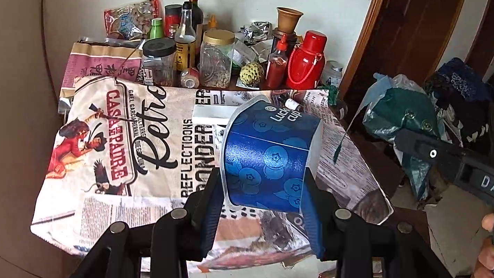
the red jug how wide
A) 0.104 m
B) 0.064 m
A) 0.104 m
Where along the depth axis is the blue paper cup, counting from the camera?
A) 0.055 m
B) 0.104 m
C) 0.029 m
B) 0.104 m
